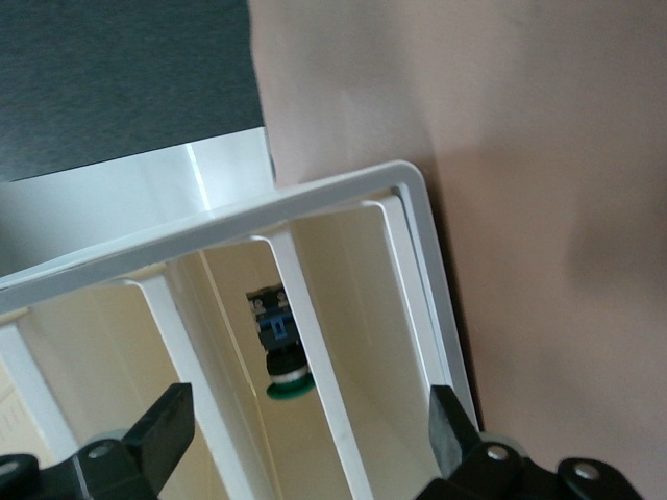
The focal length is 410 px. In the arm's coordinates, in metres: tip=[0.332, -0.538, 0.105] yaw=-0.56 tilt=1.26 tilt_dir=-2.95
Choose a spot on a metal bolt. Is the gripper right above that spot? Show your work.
Metal bolt: at (585, 469)
Where the gripper would land: (524, 312)
Offset right in the image: about 0.065 m
Offset up in the image: about 0.056 m (measured parallel to the ground, though from here the point appears below the landing spot)
Image right, in the arm's axes = (cos(yaw), sin(yaw)) = (cos(-0.56), sin(-0.56)) = (0.847, -0.531)
Image up, in the arm's axes = (-sin(yaw), cos(yaw)) = (0.531, 0.847)
Move = offset right * image right + offset up * image up = 0.065 * (0.847, -0.531) + 0.056 * (0.531, 0.847) = (0.085, 0.013) m
New position = tip + move = (0.332, -0.538) + (0.085, 0.013) = (0.417, -0.525) m
Length of the move = sqrt(0.085^2 + 0.013^2) = 0.086 m
Lined up (within 0.02 m)? 0.086 >= 0.02, so no
